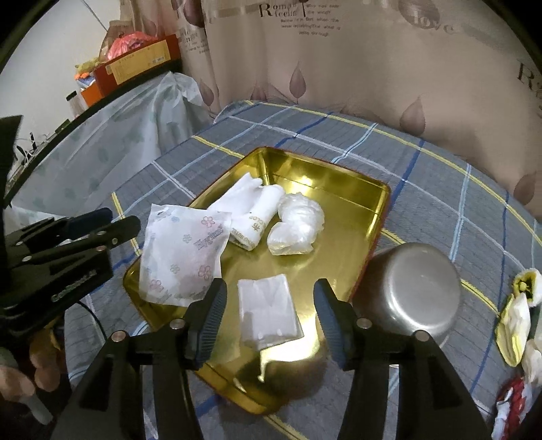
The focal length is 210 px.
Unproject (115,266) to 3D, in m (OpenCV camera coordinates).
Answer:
(-0.209, 0.050, 0.222)

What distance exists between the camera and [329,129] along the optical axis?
35.4 centimetres

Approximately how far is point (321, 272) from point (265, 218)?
0.254 feet

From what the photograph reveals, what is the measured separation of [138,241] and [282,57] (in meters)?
0.50

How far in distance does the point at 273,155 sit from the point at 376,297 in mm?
204

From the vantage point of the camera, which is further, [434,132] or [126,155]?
[126,155]

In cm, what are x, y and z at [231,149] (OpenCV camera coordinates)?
(-7.1, -14.6, 35.4)

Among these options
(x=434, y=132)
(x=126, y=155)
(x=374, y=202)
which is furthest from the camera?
(x=126, y=155)

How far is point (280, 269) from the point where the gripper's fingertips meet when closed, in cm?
7.1

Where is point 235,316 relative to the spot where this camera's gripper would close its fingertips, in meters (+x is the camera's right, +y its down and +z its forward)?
(-0.033, 0.043, 0.048)

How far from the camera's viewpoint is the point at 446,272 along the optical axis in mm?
128

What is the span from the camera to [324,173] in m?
0.23

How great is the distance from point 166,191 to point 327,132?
30.3 cm

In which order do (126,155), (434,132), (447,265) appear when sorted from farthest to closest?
(126,155) > (434,132) > (447,265)

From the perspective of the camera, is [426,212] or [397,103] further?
[397,103]

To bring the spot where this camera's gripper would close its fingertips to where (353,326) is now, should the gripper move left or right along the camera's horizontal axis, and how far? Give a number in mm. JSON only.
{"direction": "right", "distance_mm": 33}

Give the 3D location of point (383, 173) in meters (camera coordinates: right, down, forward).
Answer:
(0.167, -0.083, 0.266)

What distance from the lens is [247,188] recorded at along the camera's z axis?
22.7cm

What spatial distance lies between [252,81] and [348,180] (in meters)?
0.46

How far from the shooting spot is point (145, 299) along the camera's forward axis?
16.4 cm

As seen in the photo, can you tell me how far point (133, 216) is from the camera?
0.487ft

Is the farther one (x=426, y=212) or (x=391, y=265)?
(x=426, y=212)

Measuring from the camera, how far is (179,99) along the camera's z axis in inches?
25.50

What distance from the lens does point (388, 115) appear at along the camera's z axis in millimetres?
312

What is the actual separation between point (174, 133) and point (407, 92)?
79.3cm

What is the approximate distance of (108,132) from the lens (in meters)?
0.52

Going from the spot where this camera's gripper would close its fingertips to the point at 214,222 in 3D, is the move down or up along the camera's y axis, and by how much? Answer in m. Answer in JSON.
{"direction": "up", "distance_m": 0.043}
